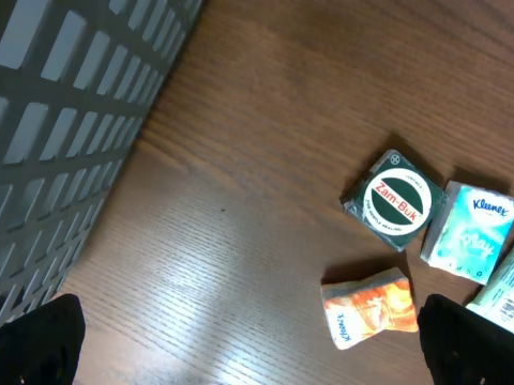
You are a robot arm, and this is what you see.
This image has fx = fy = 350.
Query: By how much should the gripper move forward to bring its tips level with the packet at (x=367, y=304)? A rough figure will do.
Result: Around 15 centimeters to go.
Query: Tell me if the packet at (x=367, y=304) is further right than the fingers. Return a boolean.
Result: True
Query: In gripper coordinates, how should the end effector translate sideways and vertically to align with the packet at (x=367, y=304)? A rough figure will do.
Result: Move the gripper 10 centimeters right and 14 centimeters down.
